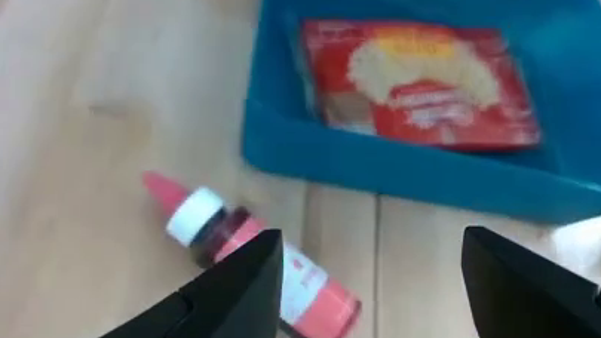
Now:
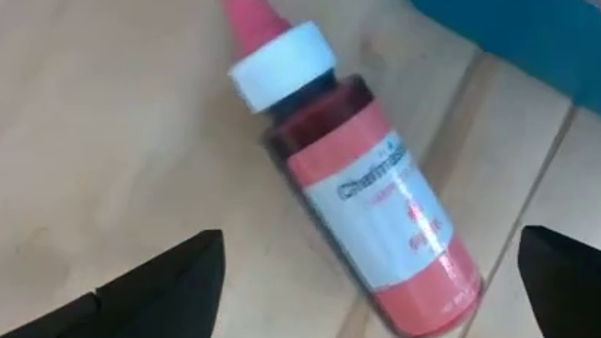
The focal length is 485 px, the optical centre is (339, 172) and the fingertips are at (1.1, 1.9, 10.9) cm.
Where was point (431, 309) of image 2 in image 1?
[329, 319]
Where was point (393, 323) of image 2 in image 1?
out of view
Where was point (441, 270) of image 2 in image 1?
[328, 295]
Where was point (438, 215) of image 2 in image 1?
[315, 267]
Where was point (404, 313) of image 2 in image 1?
[313, 329]
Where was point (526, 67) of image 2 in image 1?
[338, 182]
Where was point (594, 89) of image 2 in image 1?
[383, 181]
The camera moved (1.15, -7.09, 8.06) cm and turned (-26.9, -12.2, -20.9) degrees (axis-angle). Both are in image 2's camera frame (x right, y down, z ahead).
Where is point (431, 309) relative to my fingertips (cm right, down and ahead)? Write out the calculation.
In image 1: (329, 319)
Lens distortion: small
Corrected for the turn = (329, 319) rotated by (26.9, 12.2, 20.9) degrees = (422, 97)
Shift in y = 97 − 309 = -212 px
Pixels from centre = 97 − 172 = -75 px
Depth = (focal length × move down − pixels from centre × move ahead) ÷ shift = (485 × (-7.09) − (-75) × 8.06) ÷ (-212) = (-3438.65 − (-604.5)) ÷ (-212) = -2834.15 ÷ (-212) = 13.4 cm
Right of the camera = (x − centre x) × depth ÷ focal length = (431 − 339) × 13.4 ÷ 485 = 2.5 cm
Down from the camera = (y − centre y) × depth ÷ focal length = (309 − 172) × 13.4 ÷ 485 = 3.8 cm
From the fingertips = (right, down, depth) − fingertips = (2.5, 3.8, 13.4) − (1.1, 1.9, 10.9) = (1.4, 1.9, 2.5) cm
Between the fingers? no
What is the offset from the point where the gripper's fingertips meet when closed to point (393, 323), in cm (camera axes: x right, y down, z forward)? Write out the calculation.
In image 1: out of view, so can't triangulate
Estimated depth ≈ 14.1 cm
Right of the camera = (x − centre x) × depth ÷ focal length = (393 − 339) × 14.1 ÷ 485 = 1.6 cm
Down from the camera = (y − centre y) × depth ÷ focal length = (323 − 172) × 14.1 ÷ 485 = 4.4 cm
From the fingertips = (right, down, depth) − fingertips = (1.6, 4.4, 14.1) − (1.1, 1.9, 10.9) = (0.5, 2.5, 3.2) cm
Between the fingers? no
